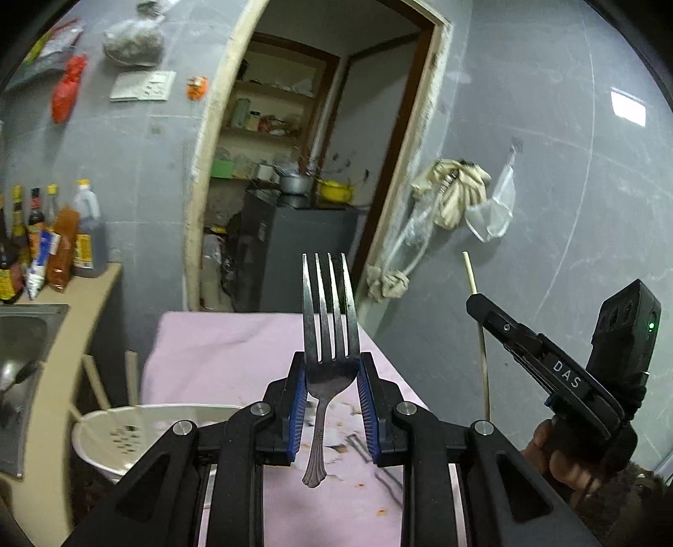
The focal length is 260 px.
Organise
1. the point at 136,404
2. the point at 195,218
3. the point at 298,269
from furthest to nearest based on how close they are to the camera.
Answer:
the point at 298,269 > the point at 195,218 > the point at 136,404

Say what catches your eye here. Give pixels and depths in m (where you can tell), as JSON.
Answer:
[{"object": "white perforated basket", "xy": [126, 429]}, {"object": "sink", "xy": [21, 337]}, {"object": "metal fork", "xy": [332, 376], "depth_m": 0.099}, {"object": "pink cloth", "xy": [219, 354], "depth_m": 0.413}, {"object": "chopstick", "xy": [484, 362]}, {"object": "doorway", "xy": [303, 168]}]

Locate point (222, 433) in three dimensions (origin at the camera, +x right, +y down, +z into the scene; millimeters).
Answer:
(-34, 43, 67)

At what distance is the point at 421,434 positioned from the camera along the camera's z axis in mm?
63

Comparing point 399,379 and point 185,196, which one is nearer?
point 399,379

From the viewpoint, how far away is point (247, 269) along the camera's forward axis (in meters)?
1.440

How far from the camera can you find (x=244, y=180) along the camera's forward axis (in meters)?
1.755

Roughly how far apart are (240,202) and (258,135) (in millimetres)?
555

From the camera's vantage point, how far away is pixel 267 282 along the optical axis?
1259mm

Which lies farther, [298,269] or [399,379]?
[298,269]

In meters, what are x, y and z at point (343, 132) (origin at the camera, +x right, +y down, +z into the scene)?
(0.077, -1.084, 1.501)

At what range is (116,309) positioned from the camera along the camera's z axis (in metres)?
0.606

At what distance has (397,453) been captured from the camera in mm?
63

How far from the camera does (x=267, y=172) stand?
68.03 inches

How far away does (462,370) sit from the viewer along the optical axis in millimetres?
821

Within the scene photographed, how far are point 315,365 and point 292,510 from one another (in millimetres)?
265

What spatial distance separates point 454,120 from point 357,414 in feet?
3.487

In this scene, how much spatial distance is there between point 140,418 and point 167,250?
0.590m
